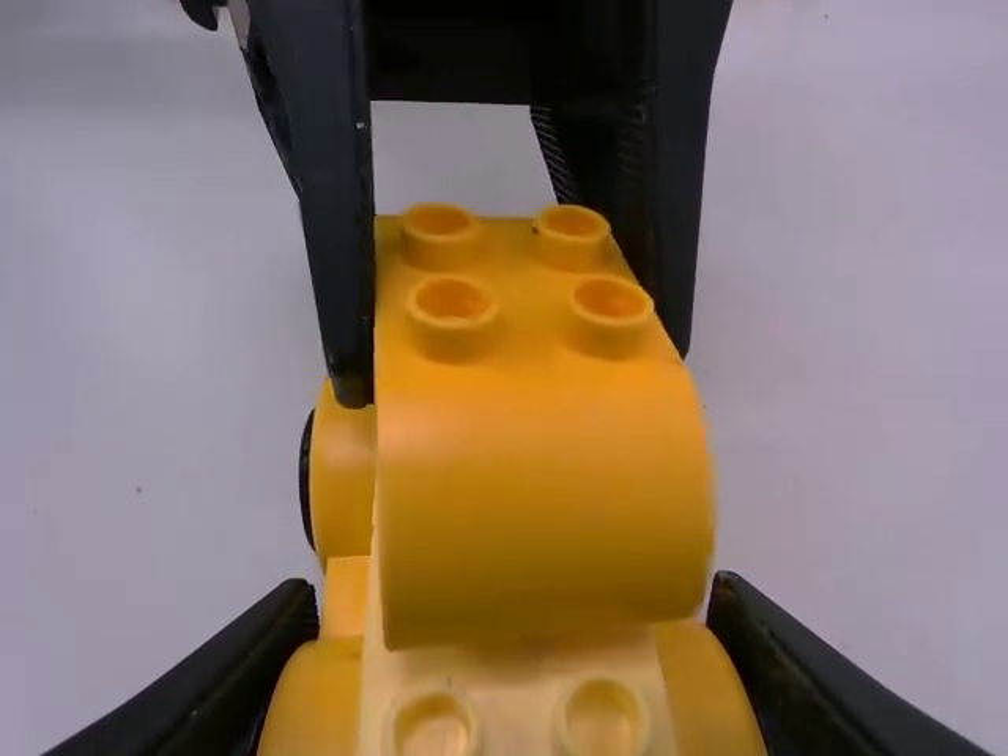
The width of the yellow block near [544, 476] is 3.0 centimetres.
